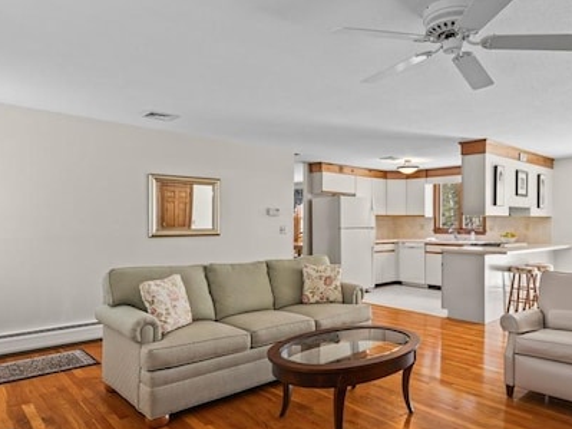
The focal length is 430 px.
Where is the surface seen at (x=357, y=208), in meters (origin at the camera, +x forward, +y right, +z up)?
(7.58, 1.30, 0.10)

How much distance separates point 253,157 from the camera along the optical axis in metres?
6.04

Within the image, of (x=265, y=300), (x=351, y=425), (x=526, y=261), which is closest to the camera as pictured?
(x=351, y=425)

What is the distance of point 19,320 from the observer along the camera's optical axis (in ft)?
14.7

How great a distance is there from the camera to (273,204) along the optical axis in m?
6.23

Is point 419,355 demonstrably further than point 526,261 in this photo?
No

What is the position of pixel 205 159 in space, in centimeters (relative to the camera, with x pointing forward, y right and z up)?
(566, -97, 68)

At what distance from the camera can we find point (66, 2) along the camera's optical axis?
2.35 metres

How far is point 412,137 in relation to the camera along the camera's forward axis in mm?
5209

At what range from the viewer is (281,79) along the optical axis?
3.32m

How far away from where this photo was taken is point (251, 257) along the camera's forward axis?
19.9 ft

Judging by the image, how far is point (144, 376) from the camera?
2.81 metres

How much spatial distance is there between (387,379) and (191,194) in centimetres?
328

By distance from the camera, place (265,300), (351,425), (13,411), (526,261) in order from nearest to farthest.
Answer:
(351,425) → (13,411) → (265,300) → (526,261)

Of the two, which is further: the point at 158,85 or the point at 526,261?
the point at 526,261

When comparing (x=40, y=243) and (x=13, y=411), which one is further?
(x=40, y=243)

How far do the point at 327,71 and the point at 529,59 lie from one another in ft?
4.46

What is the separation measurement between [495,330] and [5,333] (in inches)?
195

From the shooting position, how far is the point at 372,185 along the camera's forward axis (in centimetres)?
832

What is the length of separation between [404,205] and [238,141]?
13.5 feet

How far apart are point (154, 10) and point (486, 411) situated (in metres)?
3.10

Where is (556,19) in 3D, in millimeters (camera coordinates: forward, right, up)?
(2096, 1409, 1017)

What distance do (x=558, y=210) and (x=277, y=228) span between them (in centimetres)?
456
